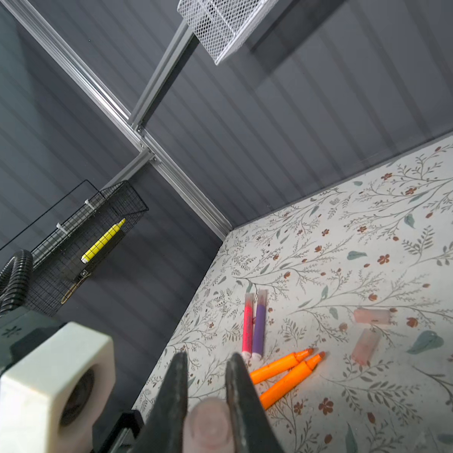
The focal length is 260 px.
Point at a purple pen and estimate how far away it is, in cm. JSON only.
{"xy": [258, 338], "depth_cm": 42.0}
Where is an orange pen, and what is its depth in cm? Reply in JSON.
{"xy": [302, 372], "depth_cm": 32.4}
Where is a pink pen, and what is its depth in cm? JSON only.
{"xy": [248, 295], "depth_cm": 52.5}
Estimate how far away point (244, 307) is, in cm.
52.8
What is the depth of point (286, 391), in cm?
32.8
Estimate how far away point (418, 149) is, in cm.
47.7
